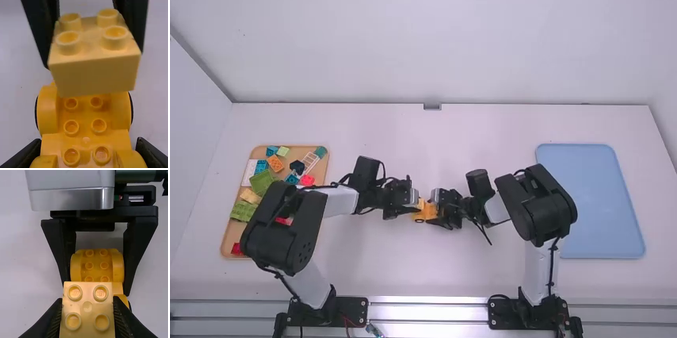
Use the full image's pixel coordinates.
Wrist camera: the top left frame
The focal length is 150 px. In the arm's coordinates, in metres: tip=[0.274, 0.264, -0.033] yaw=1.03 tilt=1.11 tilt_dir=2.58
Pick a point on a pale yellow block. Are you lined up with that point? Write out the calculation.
Pale yellow block: pixel (93, 75)
Where the gripper would land, going straight down: (88, 146)
Offset right in the image ≈ 0.000 m
Offset up in the image ≈ 0.008 m
Image right, in the arm's axes = (cos(yaw), sin(yaw)) = (cos(1.03), sin(1.03)) = (0.515, 0.857)
Image up, in the arm's axes = (-sin(yaw), cos(yaw)) = (-0.857, 0.515)
Move = offset right · image right + offset up · image up = 0.000 · (0.515, 0.857) + 0.008 · (-0.857, 0.515) = (-0.007, 0.004) m
New position = tip + move = (0.274, 0.264) + (-0.007, 0.004) = (0.267, 0.268) m
Length of the move = √((-0.007)² + 0.004²) = 0.008 m
Lined up (within 0.02 m)? 0.008 < 0.02, so yes
